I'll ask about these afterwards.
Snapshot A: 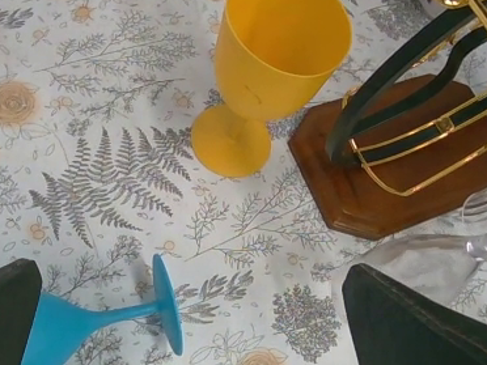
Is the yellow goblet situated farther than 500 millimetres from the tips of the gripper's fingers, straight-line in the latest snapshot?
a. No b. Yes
a
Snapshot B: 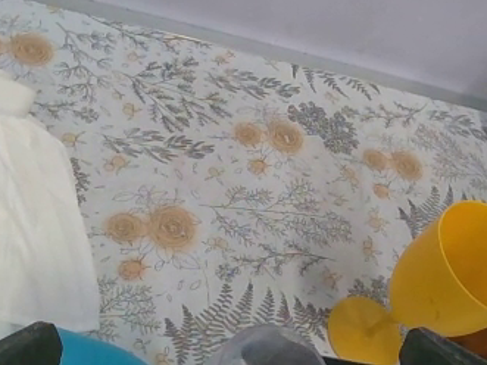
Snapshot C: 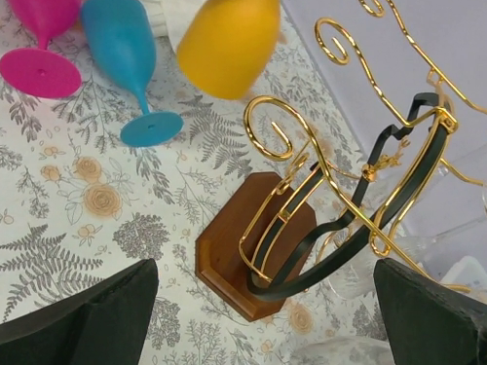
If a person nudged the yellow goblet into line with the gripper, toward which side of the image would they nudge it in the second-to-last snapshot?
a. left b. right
a
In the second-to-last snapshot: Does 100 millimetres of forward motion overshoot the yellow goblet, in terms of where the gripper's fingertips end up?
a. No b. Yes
a
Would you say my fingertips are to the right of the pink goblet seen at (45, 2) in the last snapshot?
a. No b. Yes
b
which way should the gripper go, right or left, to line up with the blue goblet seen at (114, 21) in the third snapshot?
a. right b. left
b
